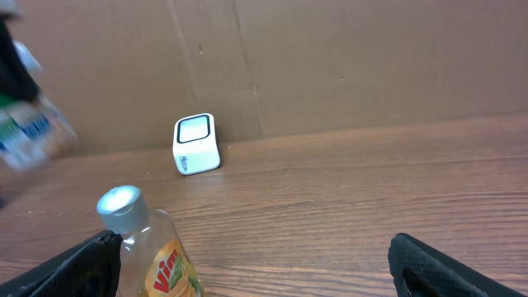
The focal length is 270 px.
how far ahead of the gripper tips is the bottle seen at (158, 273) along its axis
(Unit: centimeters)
7.5 centimeters.
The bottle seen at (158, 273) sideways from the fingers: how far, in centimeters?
8.1 centimeters to the left.
